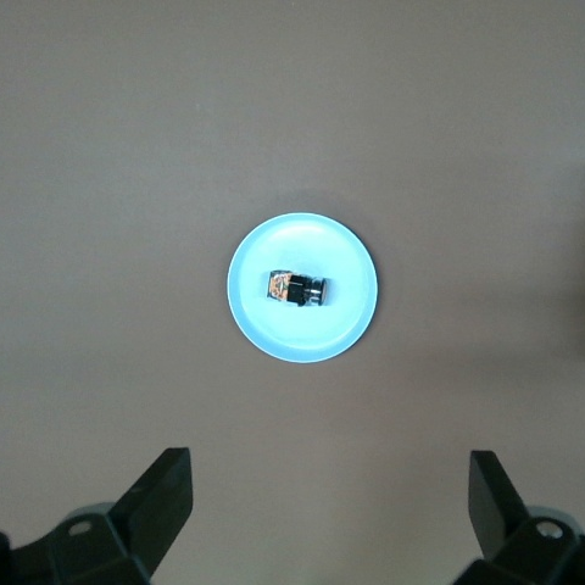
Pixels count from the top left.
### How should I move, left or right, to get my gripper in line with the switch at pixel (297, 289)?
left

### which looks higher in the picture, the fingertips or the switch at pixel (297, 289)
the switch at pixel (297, 289)

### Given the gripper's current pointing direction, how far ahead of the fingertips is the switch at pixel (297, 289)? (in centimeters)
40.8

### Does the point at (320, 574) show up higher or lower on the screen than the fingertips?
lower

